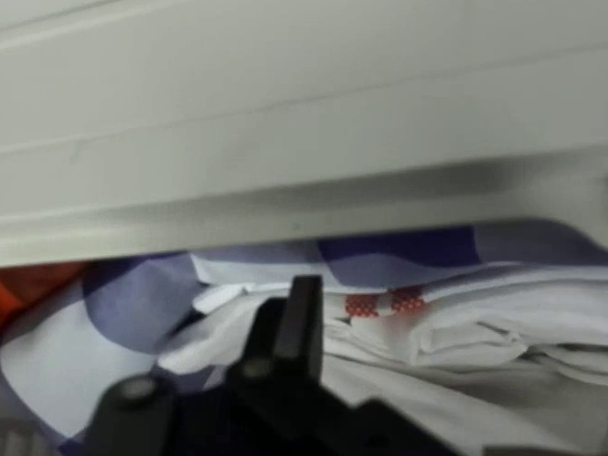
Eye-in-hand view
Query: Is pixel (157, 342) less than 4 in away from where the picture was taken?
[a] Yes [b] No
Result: b
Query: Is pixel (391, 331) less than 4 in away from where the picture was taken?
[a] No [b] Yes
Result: a
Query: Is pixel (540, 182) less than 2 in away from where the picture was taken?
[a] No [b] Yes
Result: a
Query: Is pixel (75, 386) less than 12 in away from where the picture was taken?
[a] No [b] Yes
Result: b
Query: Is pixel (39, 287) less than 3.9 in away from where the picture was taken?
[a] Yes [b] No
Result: b
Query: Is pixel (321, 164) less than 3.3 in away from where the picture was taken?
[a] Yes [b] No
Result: b
